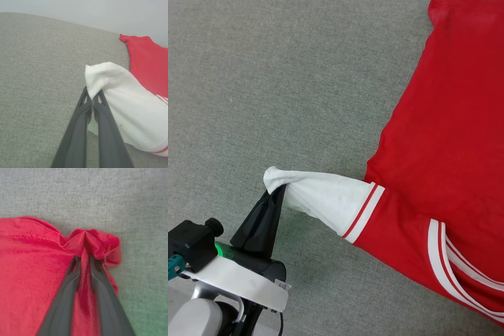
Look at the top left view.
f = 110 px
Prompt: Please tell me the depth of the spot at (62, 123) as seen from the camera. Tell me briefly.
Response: Roughly 0.153m.

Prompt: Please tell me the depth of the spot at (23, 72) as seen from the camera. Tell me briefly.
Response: Roughly 0.200m.

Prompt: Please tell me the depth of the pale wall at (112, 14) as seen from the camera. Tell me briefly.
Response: Roughly 0.505m.

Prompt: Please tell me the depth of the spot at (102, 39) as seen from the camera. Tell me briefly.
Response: Roughly 0.321m.

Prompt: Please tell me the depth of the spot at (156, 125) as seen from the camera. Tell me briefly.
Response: Roughly 0.105m.

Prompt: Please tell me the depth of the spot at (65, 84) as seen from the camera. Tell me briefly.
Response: Roughly 0.191m.

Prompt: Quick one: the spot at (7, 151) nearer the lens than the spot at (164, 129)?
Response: no

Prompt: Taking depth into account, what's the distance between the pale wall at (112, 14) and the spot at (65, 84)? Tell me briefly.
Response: That's roughly 0.482m.

